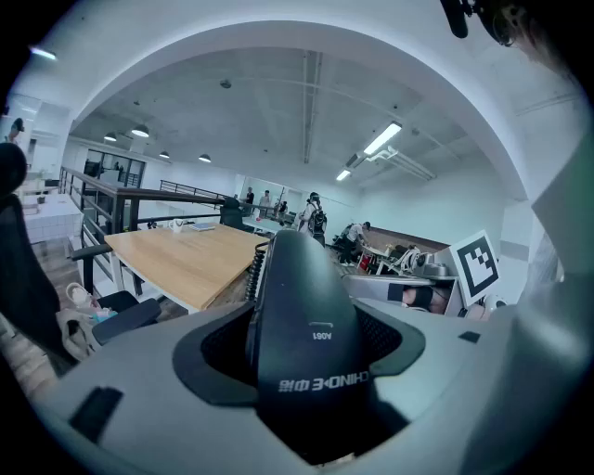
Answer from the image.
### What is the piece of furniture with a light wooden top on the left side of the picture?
A table or desk

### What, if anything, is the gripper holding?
Nothing that can be seen

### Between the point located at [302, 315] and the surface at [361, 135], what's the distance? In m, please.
Roughly 4.10 m

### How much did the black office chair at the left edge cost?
The photo can't tell us that.

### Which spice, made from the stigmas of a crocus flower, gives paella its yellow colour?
Saffron

